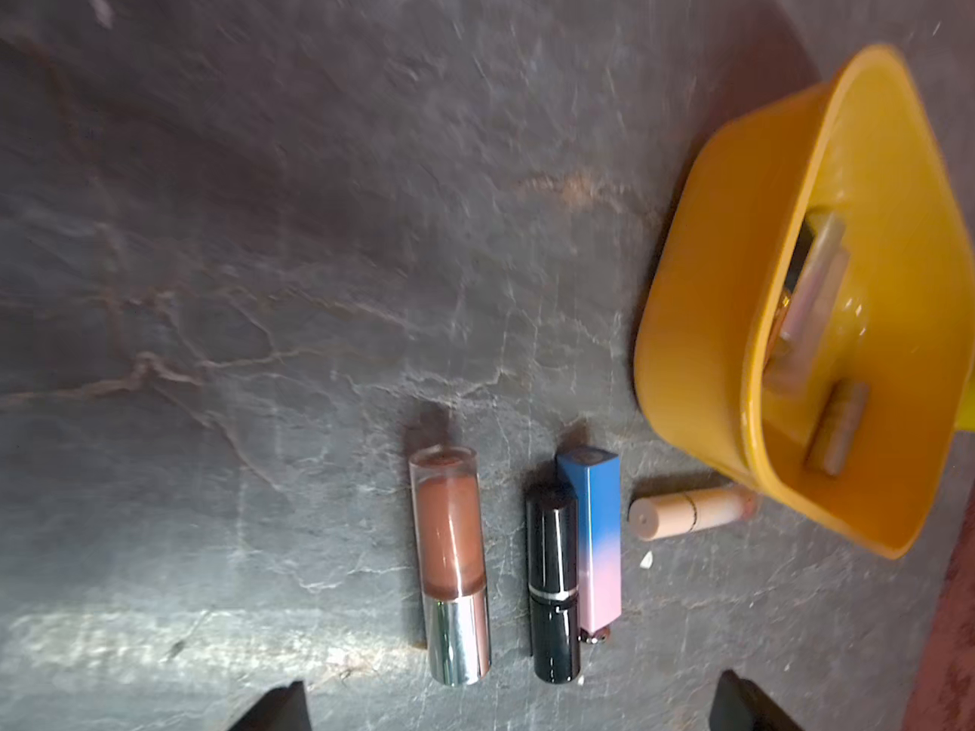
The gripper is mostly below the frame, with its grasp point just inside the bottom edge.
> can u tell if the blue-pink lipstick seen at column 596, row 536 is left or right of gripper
right
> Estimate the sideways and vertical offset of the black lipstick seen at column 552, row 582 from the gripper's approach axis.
right by 1.6 centimeters / down by 5.3 centimeters
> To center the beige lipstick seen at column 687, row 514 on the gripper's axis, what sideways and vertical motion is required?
right by 8.4 centimeters / down by 5.9 centimeters
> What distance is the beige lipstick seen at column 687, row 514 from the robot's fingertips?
about 17.1 centimeters
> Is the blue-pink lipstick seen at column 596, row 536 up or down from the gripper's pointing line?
down
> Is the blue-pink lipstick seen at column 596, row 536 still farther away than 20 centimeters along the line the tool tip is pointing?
no
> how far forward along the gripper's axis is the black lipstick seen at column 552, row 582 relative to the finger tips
about 8.7 centimeters
